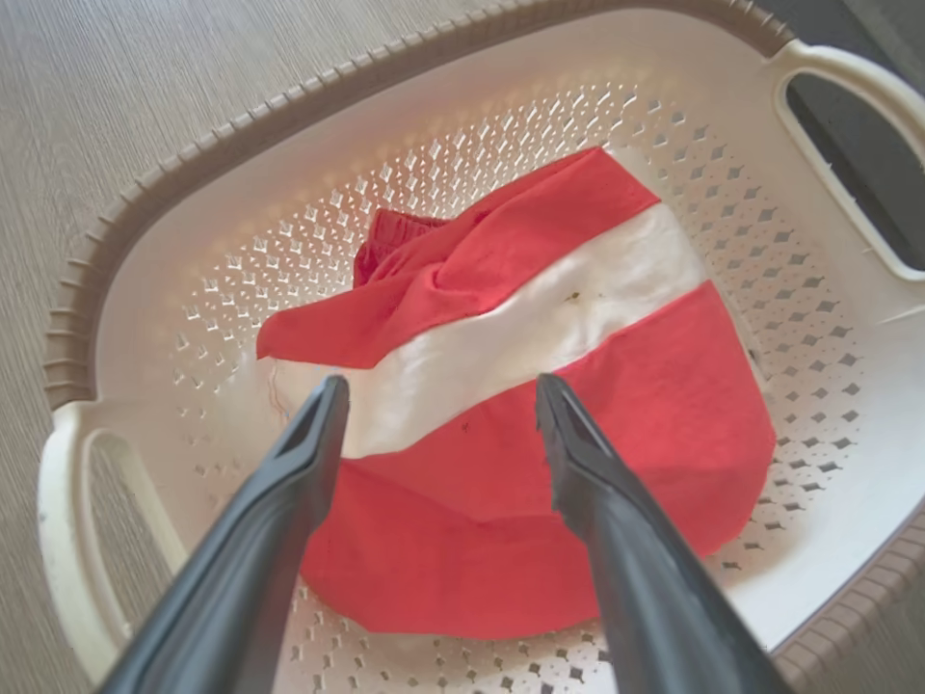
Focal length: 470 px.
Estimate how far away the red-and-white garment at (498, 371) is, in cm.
18.5
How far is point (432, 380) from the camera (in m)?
0.172
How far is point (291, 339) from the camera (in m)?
0.199
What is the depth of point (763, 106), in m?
0.198
